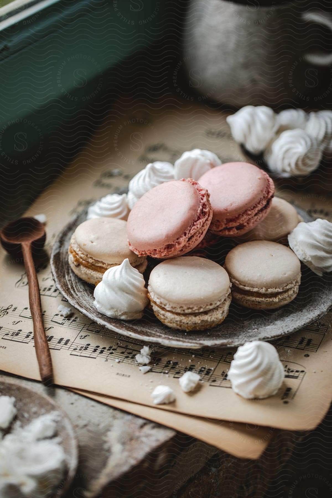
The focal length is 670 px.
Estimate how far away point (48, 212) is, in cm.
44.4
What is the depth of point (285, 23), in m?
0.457
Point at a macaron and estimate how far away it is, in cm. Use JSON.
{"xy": [170, 219], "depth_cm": 35.4}
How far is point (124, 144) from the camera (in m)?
0.517
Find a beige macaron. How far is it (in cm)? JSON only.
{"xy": [189, 293], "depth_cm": 33.7}
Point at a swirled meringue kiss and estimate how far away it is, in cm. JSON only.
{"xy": [121, 293], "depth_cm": 34.5}
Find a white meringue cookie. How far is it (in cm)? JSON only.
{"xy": [293, 153], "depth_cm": 45.2}
